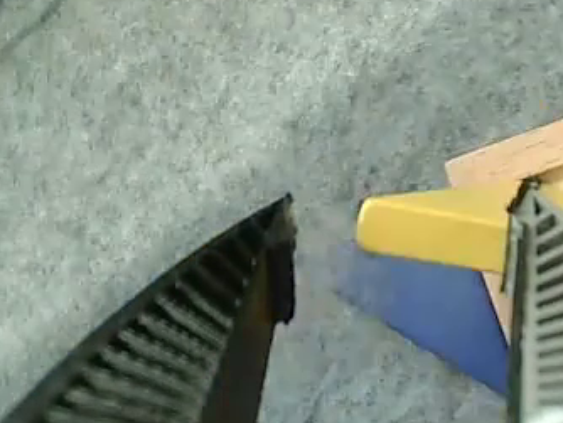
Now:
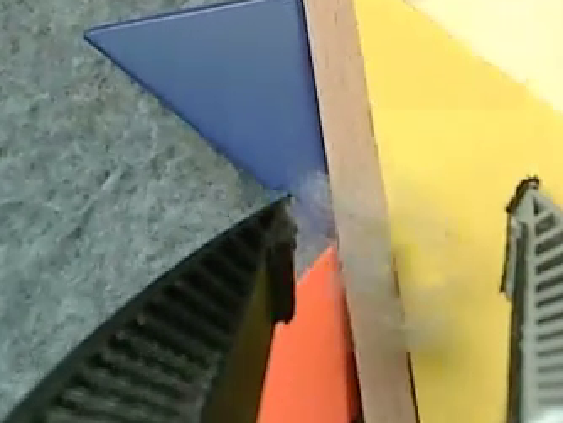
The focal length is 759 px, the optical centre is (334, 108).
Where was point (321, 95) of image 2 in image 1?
[492, 287]
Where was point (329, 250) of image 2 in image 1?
hidden
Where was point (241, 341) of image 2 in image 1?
on the gripper
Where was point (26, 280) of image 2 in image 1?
out of view
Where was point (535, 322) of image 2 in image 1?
on the gripper
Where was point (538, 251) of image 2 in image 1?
on the gripper
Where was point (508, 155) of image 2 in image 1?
out of view
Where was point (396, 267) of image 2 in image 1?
out of view
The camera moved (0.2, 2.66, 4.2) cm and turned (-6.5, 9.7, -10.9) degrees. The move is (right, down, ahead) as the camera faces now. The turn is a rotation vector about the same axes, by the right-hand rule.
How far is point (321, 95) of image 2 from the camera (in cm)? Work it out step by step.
Match in image 1: (492, 287)
Lens distortion: small
Without the rotation = (492, 287) rotated by (6.5, -9.7, 10.9) degrees = (333, 210)
Parallax in y = 210 - 95 = 115 px
Pixels from centre = 210 - 108 = 102 px
Depth = (focal length × move down - pixels from centre × move ahead) / parallax = (759 × 2.66 - 102 × 4.2) / 115 = (2018.94 - 428.4) / 115 = 1590.54 / 115 = 13.8 cm
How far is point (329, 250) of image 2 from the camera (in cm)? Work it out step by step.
Match in image 1: hidden, so can't triangulate
Depth by eye ≈ 14.2 cm
